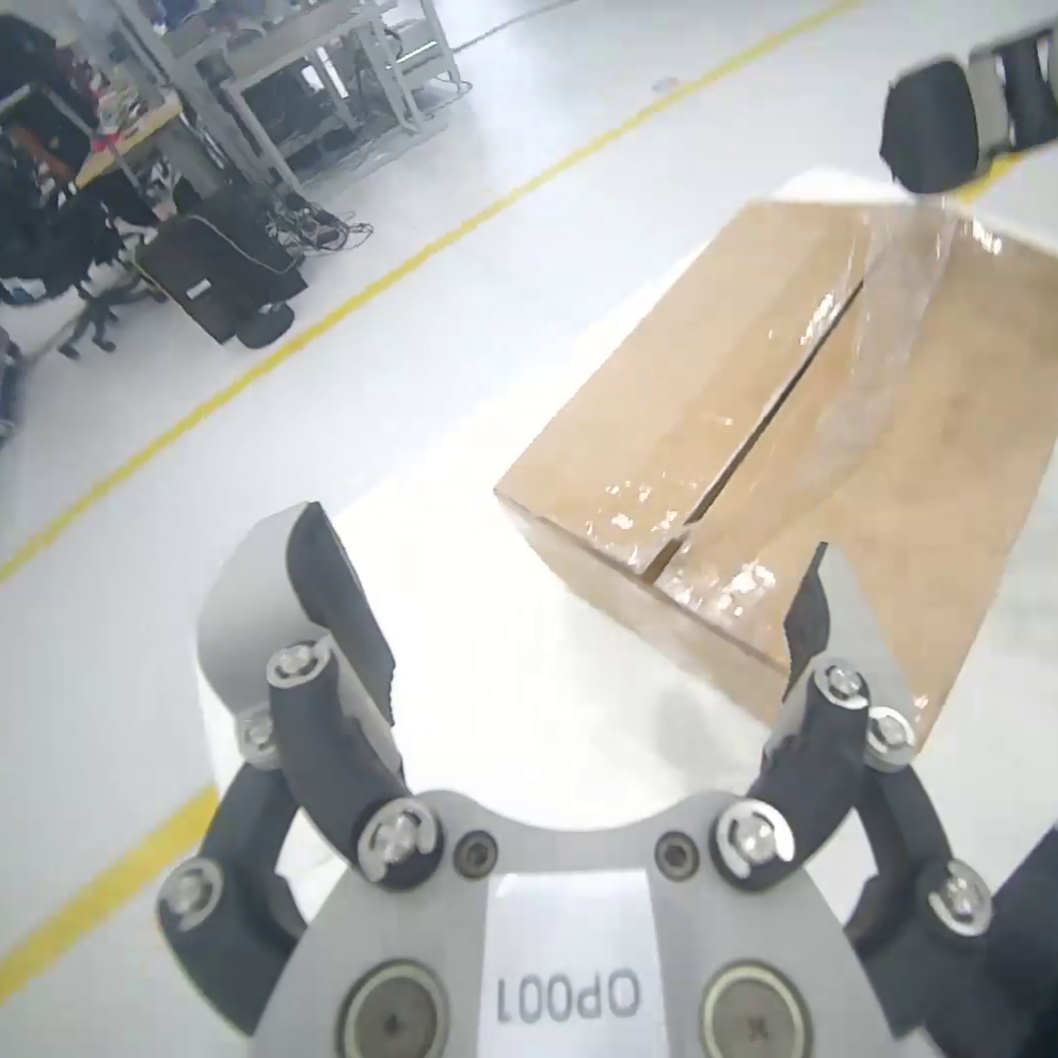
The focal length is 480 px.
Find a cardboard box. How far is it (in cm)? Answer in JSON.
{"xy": [864, 380], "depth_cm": 24.9}
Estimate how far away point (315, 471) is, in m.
1.479
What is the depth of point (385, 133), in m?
2.863
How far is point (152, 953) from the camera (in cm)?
90.2
